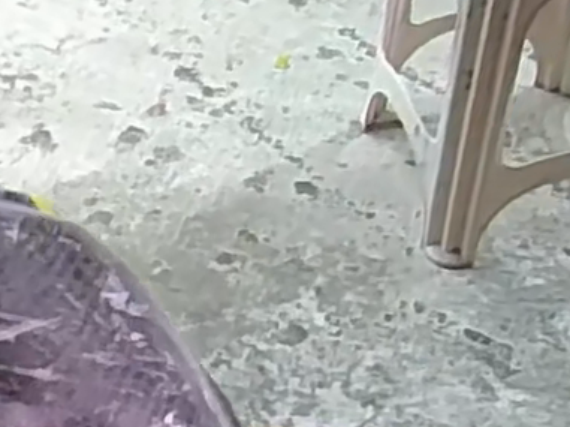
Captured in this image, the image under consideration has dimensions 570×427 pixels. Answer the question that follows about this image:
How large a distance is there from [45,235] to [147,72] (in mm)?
1375

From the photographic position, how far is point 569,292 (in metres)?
1.25

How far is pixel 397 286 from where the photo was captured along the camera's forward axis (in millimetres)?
1259

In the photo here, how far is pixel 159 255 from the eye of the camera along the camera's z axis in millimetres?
1283

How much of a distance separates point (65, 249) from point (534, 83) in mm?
1421

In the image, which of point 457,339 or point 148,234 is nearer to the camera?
point 457,339

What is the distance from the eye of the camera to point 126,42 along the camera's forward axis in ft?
5.63

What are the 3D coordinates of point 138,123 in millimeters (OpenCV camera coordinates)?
(-234, -144, 1517)

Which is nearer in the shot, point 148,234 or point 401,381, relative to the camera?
point 401,381

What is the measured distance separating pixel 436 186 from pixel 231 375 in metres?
0.36

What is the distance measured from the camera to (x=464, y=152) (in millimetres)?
1197

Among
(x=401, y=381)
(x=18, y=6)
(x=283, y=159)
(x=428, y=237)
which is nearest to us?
(x=401, y=381)

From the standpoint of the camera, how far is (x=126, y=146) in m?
1.47

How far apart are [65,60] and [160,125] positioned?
0.27 meters

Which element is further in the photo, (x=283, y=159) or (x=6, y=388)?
(x=283, y=159)

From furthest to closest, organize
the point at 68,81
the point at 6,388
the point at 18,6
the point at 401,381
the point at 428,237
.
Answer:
1. the point at 18,6
2. the point at 68,81
3. the point at 428,237
4. the point at 401,381
5. the point at 6,388

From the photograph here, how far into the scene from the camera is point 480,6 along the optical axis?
1084 millimetres

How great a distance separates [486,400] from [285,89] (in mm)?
686

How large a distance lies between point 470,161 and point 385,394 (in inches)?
12.21

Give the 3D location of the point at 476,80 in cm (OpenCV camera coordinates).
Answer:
(22.9, -16.0, 114.0)

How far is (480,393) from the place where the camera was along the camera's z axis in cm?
112.1

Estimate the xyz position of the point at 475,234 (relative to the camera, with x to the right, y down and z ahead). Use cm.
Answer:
(24.5, 2.7, 123.0)

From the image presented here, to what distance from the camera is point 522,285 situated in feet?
4.15
